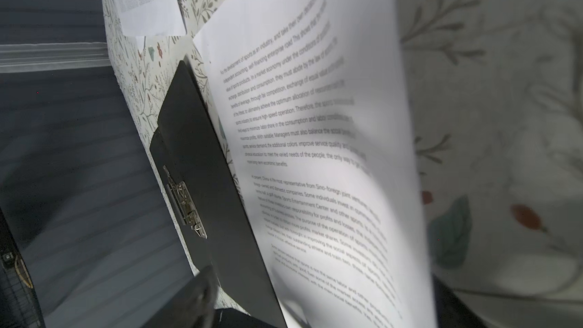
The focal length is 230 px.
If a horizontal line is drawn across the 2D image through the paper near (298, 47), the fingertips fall below it.
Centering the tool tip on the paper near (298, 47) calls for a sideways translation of 0.7 cm left.
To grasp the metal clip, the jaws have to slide left.
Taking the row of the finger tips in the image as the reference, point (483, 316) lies below it.
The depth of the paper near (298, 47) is 11.6 cm.
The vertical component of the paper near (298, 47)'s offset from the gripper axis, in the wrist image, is 7.7 cm up.
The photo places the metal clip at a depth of 40.5 cm.
